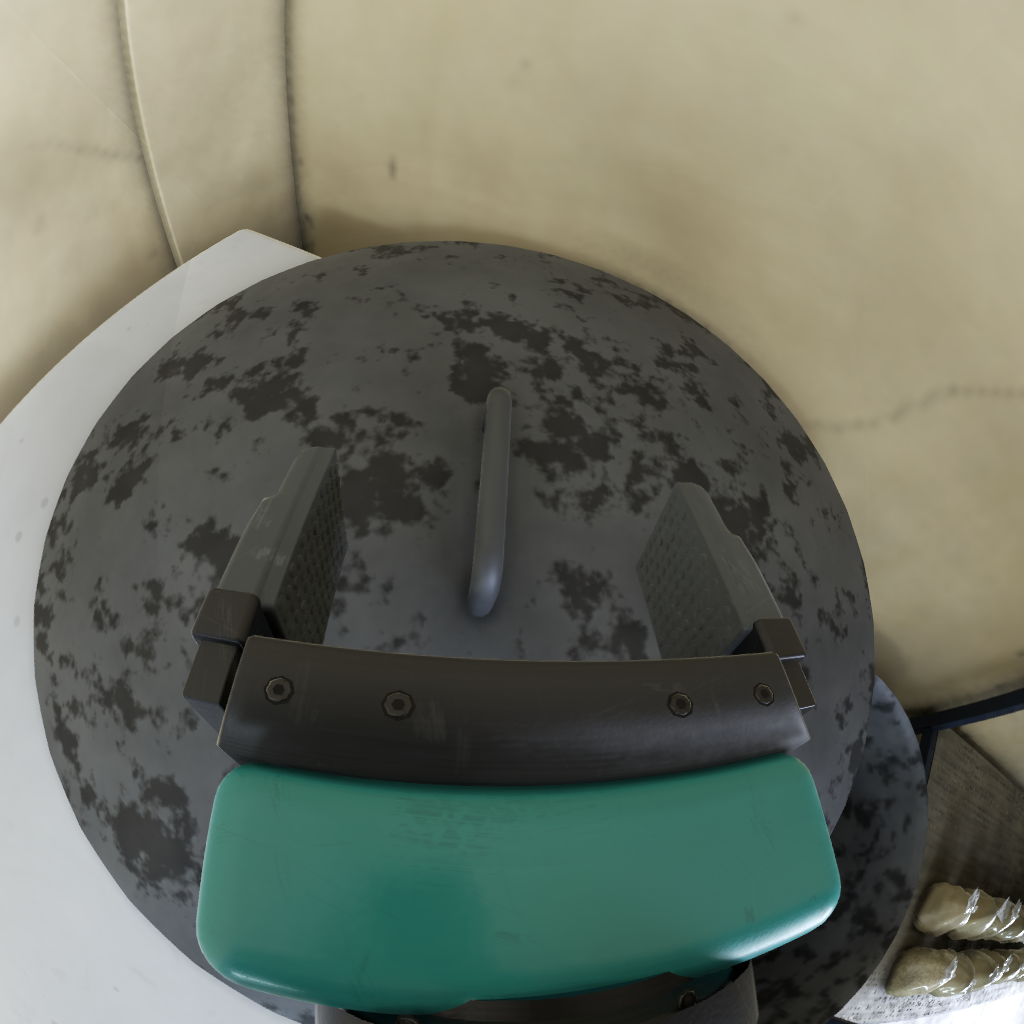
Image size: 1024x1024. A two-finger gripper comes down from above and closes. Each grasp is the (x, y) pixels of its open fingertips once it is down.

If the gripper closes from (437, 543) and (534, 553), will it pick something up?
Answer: Yes

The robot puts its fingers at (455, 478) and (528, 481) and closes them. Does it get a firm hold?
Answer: Yes

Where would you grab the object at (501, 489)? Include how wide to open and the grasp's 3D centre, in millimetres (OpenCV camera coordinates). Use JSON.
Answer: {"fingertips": [[455, 503], [523, 509]], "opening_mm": 33, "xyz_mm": [-11, -2, 215]}

